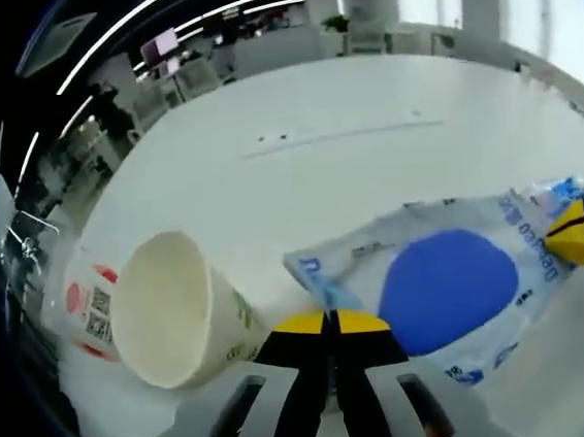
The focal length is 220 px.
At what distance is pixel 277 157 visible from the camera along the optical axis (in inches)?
10.25

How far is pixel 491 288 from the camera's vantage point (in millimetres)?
93

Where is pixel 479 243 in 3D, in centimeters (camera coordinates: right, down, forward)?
(13.3, 1.9, 11.4)

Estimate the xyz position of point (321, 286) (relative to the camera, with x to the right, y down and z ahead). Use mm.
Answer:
(16, 38, 119)

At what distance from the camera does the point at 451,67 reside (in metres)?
0.452

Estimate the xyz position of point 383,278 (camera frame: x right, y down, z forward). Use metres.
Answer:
(0.055, 0.037, 0.123)

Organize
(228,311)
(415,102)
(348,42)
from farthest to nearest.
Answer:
1. (348,42)
2. (415,102)
3. (228,311)

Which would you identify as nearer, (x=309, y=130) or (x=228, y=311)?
(x=228, y=311)

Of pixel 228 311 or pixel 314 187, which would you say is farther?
pixel 314 187

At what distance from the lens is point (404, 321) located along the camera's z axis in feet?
0.342

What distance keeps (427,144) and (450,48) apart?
2766mm

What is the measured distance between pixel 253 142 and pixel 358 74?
357 millimetres

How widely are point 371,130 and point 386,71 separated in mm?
352

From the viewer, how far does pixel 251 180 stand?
9.55 inches

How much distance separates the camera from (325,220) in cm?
18.1

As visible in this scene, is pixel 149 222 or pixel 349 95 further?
pixel 349 95

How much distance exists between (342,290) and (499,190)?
0.195 meters

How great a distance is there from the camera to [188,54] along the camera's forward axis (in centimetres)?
221.7

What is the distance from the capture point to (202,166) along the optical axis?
11.78 inches

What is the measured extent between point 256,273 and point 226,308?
8.4 cm

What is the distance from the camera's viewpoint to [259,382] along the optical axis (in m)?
0.057

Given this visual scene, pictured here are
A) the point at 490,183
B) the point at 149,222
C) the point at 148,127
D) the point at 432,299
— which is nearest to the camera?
the point at 432,299

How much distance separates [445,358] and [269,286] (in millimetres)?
129
